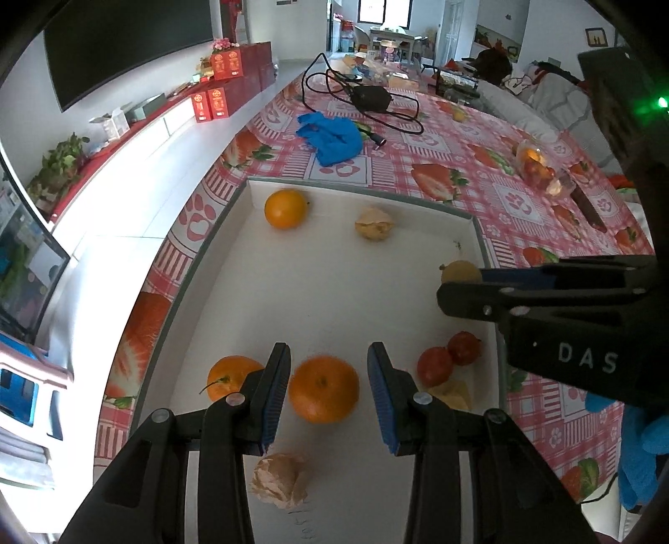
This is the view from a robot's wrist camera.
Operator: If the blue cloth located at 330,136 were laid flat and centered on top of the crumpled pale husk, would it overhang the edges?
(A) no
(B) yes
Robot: B
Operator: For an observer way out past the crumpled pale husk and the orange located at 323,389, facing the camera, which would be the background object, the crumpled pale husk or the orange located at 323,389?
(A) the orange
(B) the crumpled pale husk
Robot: A
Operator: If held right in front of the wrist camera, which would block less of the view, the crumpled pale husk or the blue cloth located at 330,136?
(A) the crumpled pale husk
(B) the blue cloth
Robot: A
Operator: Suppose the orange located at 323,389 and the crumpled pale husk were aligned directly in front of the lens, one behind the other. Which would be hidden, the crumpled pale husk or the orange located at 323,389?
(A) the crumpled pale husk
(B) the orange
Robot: A
